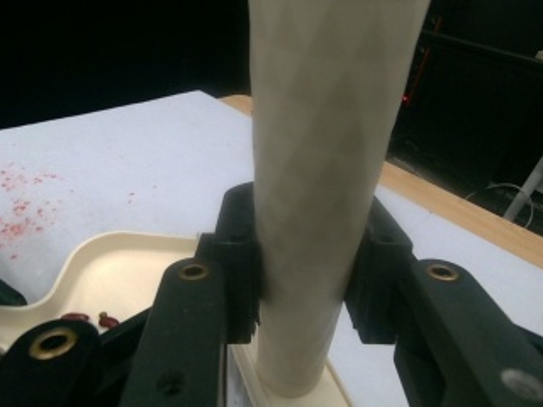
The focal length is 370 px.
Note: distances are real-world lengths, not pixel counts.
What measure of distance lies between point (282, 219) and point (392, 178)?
1.425 feet

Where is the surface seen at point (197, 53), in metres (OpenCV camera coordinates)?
(-0.284, -0.578, 1.410)

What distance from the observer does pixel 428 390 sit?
6.6 cm

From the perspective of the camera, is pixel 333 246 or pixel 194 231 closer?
pixel 333 246

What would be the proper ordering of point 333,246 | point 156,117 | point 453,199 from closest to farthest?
point 333,246, point 453,199, point 156,117

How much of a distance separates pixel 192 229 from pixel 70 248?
0.312ft

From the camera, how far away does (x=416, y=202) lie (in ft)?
1.436

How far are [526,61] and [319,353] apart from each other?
103.9 cm

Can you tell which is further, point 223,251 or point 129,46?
point 129,46

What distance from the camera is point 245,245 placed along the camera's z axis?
77mm

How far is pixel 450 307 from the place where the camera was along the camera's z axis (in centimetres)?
6.2

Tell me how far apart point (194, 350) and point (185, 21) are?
1452 millimetres

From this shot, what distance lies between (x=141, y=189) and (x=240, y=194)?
0.918 ft

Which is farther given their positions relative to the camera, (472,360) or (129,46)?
(129,46)

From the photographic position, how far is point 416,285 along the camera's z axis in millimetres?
69

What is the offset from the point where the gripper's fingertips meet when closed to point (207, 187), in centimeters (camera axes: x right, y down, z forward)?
(-7.2, -2.3, 26.1)

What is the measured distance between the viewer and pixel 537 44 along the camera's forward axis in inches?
55.70

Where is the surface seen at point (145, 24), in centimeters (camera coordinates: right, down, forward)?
(-41.5, -58.8, 119.7)

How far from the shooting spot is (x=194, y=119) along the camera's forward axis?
0.498m

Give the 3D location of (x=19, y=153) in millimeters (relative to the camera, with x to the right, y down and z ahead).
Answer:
(-261, -52, 375)

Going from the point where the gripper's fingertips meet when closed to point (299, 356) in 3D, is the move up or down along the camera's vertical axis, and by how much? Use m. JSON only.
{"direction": "down", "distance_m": 0.036}

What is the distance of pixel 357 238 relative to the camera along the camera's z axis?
0.254 feet

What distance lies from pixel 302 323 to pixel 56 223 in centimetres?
28.0

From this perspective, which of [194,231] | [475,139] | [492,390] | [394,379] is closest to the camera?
[492,390]

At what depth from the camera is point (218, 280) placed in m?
0.069

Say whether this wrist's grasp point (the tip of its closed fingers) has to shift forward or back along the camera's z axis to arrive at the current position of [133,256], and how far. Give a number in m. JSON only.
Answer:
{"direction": "forward", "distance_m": 0.166}

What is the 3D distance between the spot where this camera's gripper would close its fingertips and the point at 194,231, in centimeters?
21.8
